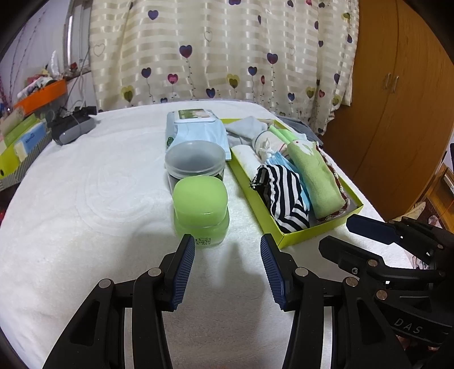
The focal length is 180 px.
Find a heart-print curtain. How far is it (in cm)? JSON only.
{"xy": [227, 51], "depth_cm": 58.4}
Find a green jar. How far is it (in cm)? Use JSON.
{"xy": [200, 211], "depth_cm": 13.8}
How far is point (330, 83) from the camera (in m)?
0.707
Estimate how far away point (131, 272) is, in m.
0.143
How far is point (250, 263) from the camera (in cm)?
16.7
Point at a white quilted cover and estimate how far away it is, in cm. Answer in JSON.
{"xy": [84, 198], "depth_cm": 20.1}
